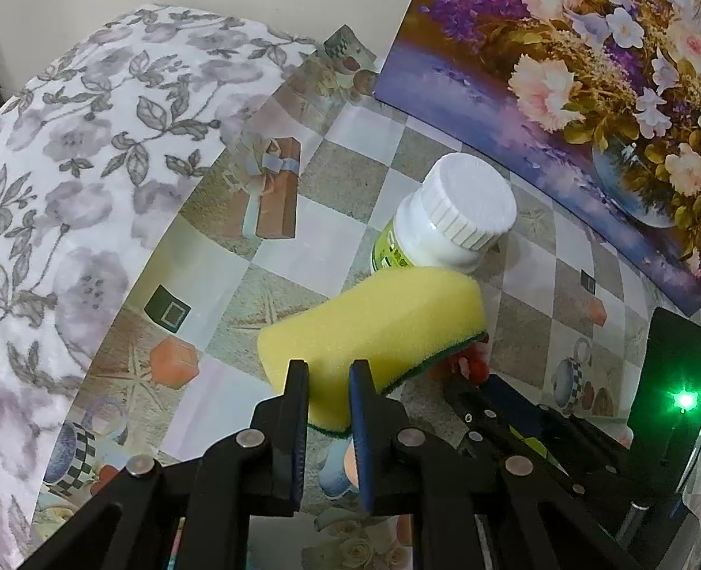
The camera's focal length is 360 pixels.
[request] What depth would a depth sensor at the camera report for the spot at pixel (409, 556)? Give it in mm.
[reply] 180 mm.
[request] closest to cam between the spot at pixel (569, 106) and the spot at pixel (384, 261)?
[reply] The spot at pixel (384, 261).
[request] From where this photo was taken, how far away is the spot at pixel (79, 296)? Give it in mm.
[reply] 185 mm.
